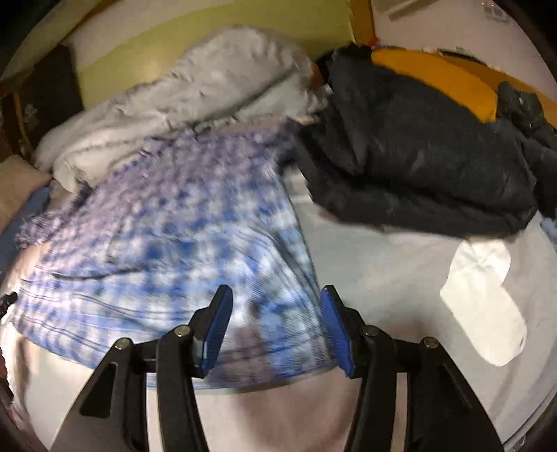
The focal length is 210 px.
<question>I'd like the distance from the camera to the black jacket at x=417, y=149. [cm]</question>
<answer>13.4 cm</answer>
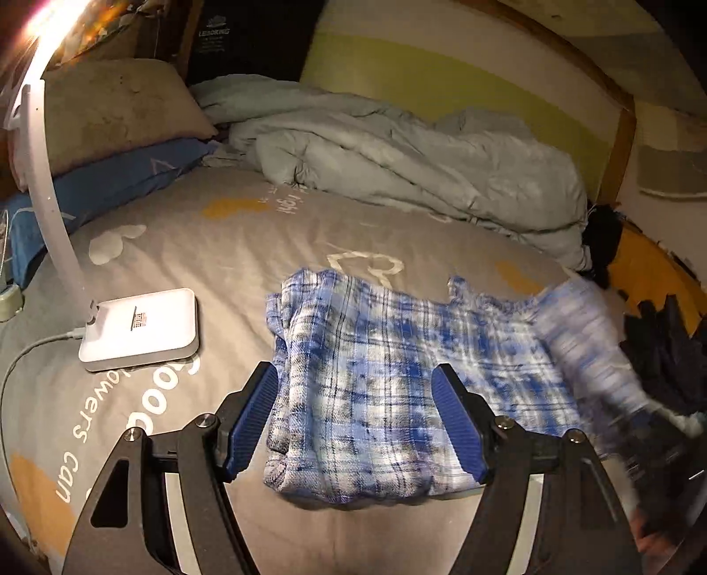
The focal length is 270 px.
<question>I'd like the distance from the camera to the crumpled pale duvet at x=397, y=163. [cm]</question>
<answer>57.9 cm</answer>
